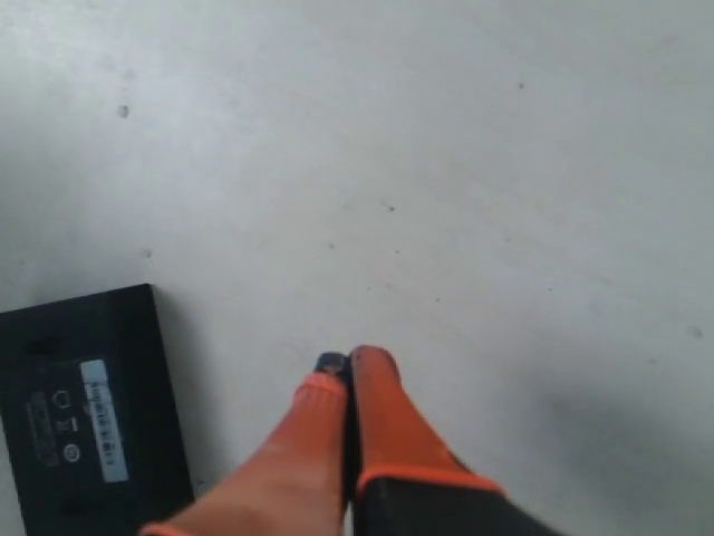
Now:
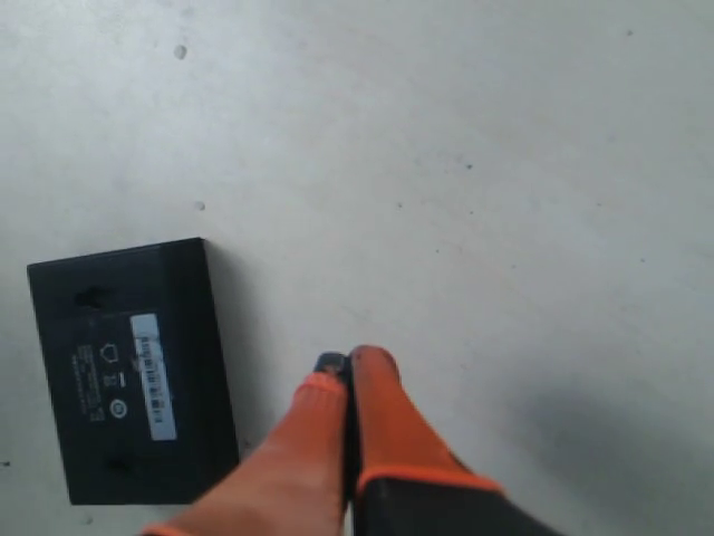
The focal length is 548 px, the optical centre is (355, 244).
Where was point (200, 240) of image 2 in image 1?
[148, 286]
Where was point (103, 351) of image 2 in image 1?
[55, 397]
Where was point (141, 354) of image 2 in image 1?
[91, 399]
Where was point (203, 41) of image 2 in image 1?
[145, 101]
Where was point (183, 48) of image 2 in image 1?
[125, 108]
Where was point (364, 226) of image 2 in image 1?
[299, 267]
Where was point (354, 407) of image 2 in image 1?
on the gripper
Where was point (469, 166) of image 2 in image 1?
[392, 209]
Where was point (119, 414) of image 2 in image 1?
[73, 458]
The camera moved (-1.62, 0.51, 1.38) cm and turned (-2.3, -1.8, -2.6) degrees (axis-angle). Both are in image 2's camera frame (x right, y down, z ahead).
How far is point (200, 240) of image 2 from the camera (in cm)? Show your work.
In image 1: (148, 286)
Lens distortion: small
With the camera's turn undone = (148, 286) rotated by (2.3, 1.8, 2.6) degrees = (167, 255)
Parallax in x = 167 - 200 = -33 px
Pixels from centre = 167 - 355 = -188 px
Depth = (focal length * move right - pixels from centre * move ahead) / parallax = (548 * (-1.62) - (-188) * 1.38) / (-33) = (-887.76 - (-259.44)) / (-33) = -628.32 / (-33) = 19.0 cm
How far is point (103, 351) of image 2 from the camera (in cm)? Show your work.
In image 1: (55, 397)
Lens distortion: small
With the camera's turn undone = (55, 397) rotated by (2.3, 1.8, 2.6) degrees = (74, 358)
Parallax in x = 74 - 103 = -29 px
Pixels from centre = 74 - 355 = -281 px
Depth = (focal length * move right - pixels from centre * move ahead) / parallax = (548 * (-1.62) - (-281) * 1.38) / (-29) = (-887.76 - (-387.78)) / (-29) = -499.98 / (-29) = 17.2 cm
